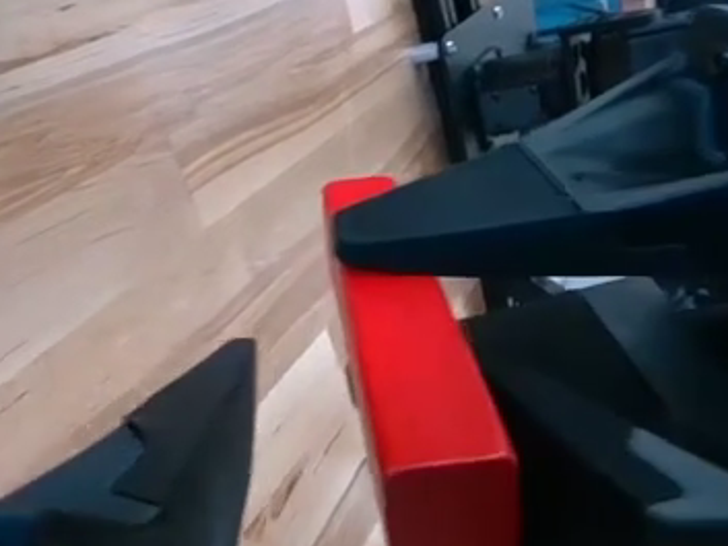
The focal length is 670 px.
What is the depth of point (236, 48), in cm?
30.9
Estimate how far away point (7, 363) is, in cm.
21.6
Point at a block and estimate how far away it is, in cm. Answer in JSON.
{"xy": [421, 404], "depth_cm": 8.0}
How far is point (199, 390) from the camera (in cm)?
8.4
